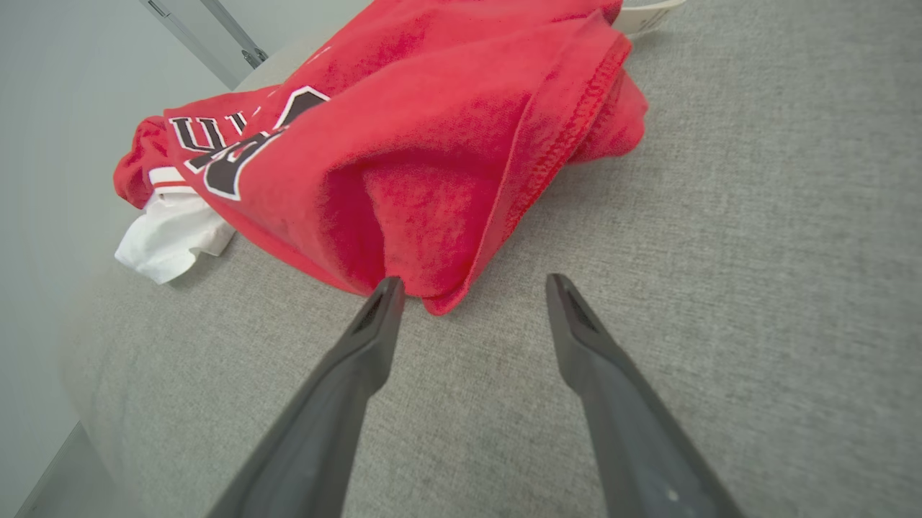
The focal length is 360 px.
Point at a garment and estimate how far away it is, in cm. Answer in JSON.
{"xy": [376, 164], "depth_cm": 11.5}
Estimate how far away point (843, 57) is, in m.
0.138
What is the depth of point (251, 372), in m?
0.181
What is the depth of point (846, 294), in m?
0.099
